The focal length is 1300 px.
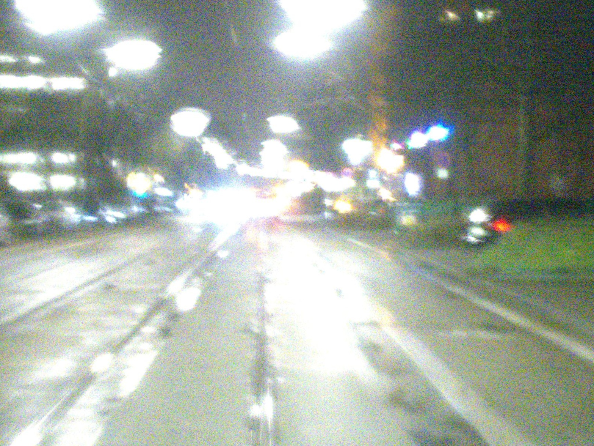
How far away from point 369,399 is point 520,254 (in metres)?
14.6

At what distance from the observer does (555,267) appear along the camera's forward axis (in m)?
23.5

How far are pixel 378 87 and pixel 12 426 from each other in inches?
2121

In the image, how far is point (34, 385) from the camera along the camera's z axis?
1027cm

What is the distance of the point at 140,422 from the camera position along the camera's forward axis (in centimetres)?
857

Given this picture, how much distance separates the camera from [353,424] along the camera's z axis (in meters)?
8.64

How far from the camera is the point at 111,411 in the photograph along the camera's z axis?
9.28 metres

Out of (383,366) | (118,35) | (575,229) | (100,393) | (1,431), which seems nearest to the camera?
(1,431)

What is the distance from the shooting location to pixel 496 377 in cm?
1101

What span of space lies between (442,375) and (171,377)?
229 cm

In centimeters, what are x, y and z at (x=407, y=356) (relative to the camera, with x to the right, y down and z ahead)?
(106, 128, 1255)

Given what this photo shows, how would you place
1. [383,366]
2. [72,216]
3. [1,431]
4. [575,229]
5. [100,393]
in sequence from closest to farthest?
[1,431] < [100,393] < [383,366] < [575,229] < [72,216]

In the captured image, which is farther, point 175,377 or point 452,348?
point 452,348

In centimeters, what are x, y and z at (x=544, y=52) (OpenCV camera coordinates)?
(721, -493, 3796)

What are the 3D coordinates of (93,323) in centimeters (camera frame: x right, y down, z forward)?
(-234, 114, 1490)

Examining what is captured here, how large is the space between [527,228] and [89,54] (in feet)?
138

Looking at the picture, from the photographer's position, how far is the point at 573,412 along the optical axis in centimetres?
942

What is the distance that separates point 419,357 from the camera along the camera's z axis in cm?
1235

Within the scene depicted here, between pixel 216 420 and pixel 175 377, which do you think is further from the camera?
pixel 175 377

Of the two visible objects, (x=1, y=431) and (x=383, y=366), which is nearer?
(x=1, y=431)

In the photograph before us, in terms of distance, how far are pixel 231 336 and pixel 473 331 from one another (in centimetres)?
301

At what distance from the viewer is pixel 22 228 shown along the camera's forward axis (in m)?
45.9

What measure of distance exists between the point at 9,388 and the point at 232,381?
5.79ft
